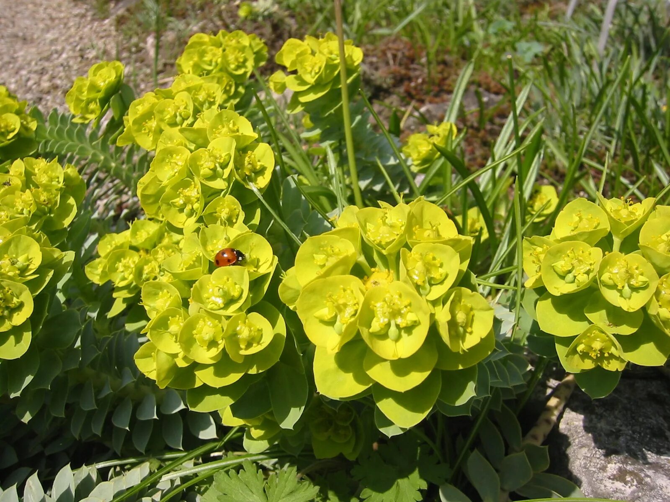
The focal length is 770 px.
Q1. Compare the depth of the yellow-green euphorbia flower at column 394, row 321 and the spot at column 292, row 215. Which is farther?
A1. The spot at column 292, row 215

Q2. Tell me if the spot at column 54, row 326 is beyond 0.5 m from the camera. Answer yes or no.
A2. No

